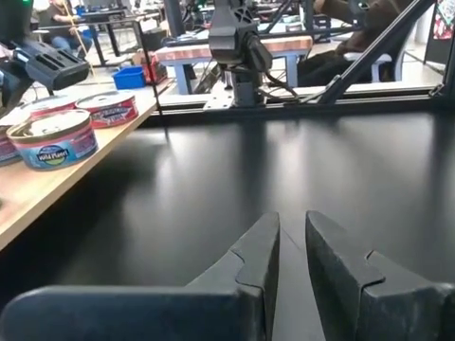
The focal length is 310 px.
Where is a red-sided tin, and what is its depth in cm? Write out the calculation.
Location: (51, 104)
Opposite edges: (25, 110), (76, 99)
Size in pixels = sqrt((76 - 25)**2 + (110 - 99)**2) = 52 px
Real size ~ 7.0 cm
Depth = focal length * real size / size in pixels = 310 * 7.0 / 52 = 41.7 cm
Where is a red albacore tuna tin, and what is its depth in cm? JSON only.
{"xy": [110, 105], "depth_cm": 44.0}
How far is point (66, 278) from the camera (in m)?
0.260
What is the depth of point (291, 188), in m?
0.350
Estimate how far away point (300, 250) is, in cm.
26.6
